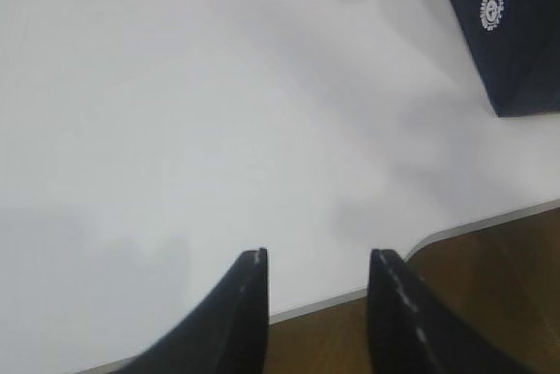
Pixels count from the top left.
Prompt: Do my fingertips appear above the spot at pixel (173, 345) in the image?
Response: yes

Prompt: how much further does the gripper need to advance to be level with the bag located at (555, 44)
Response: about 10.1 in

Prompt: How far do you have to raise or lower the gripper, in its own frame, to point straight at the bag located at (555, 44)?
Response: 1.0 in up

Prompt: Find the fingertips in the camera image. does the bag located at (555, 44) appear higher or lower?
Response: higher

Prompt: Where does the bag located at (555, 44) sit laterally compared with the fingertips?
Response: 6.9 in right

